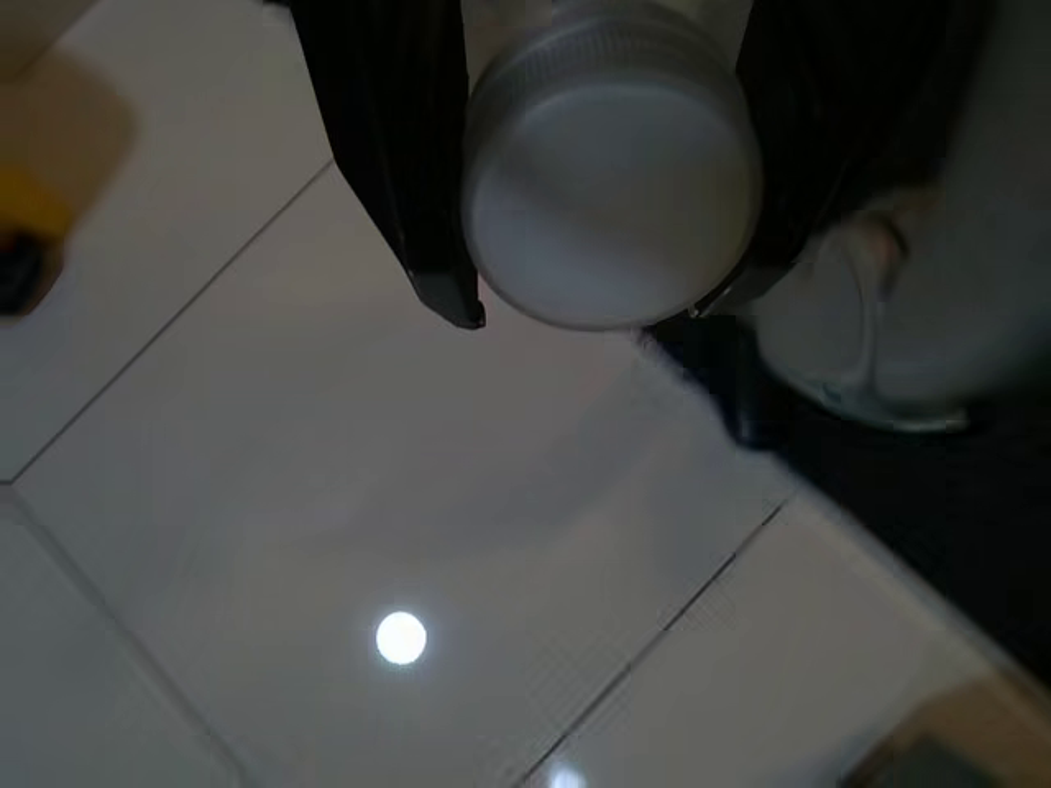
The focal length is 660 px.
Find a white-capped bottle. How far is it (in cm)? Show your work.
Location: (613, 181)
Edge pixels: (463, 165), (761, 165)
Apparent size = 761 - 463 = 298 px
Actual size: about 3.3 cm
Depth = focal length * actual size / apparent size = 660 * 3.3 / 298 = 7.3 cm
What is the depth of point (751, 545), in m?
0.551
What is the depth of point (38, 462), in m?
0.675
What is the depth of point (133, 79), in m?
0.806
